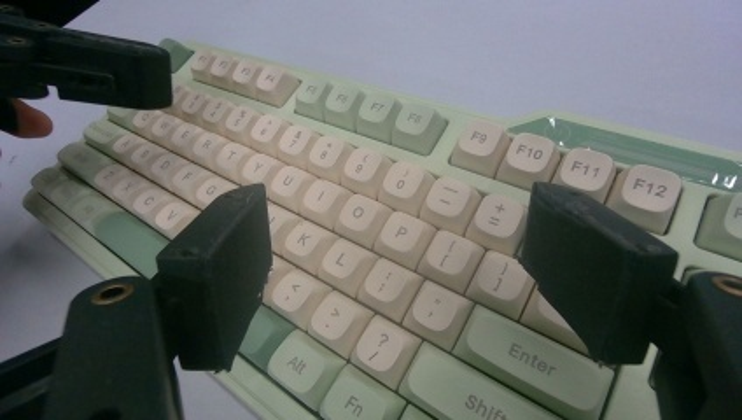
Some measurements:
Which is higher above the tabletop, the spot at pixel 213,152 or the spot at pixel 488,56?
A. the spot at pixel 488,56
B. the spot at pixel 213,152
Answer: B
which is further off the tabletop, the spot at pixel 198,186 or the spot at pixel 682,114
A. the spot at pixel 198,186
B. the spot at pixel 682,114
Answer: A
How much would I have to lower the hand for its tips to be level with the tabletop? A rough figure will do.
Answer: 2 inches
